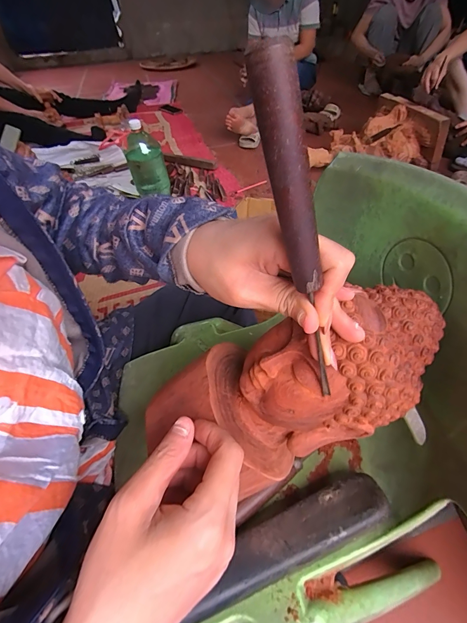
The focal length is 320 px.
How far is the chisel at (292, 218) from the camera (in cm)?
16.5
